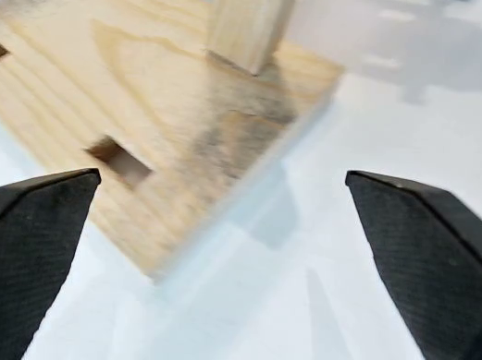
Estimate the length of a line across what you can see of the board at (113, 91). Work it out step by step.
True span ≈ 14.7 cm
Endpoints: (42, 163), (203, 2)
Span in pixels = √((203 − 42)² + (163 − 2)²) = 228 px
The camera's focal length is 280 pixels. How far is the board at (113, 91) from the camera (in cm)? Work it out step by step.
Distance from the camera = focal length × true span / span in pixels = 280 × 14.7 / 228 = 18.1 cm
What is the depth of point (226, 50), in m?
0.163
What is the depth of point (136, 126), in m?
0.147
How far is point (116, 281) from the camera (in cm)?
13.0
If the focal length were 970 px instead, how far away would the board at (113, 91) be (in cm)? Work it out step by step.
Distance from the camera = focal length × true span / span in pixels = 970 × 14.7 / 228 = 62.5 cm
